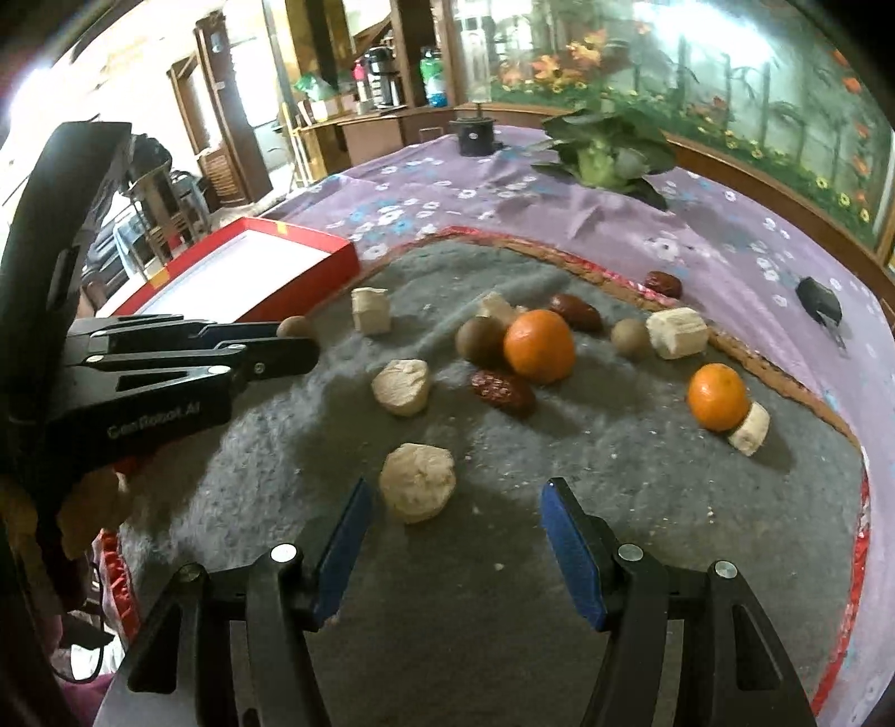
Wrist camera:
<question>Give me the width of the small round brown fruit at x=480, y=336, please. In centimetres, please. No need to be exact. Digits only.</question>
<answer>2</answer>
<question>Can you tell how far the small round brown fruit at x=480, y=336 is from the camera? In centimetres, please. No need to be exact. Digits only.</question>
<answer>16</answer>
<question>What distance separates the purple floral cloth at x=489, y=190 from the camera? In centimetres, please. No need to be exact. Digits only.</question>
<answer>33</answer>
